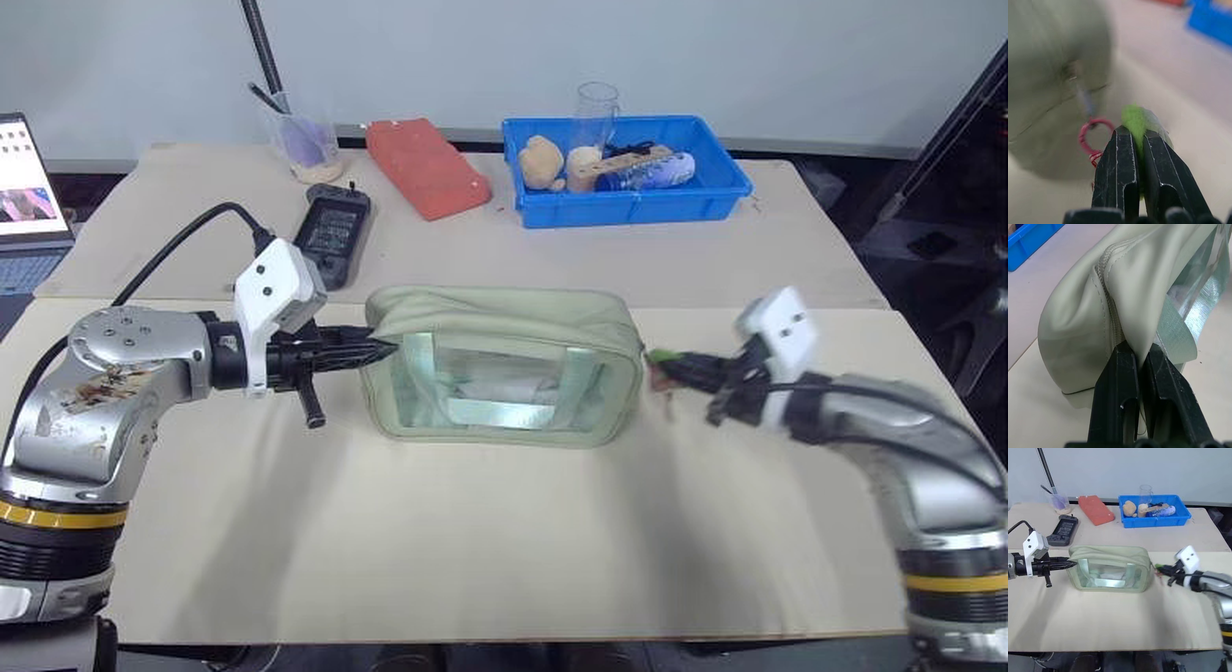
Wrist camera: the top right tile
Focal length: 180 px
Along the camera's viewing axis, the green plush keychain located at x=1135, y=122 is 3 inches out.
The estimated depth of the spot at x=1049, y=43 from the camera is 4 inches.
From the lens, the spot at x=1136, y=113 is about 3 inches away.
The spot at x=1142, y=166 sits 3 inches from the camera.
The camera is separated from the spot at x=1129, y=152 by 3 inches.
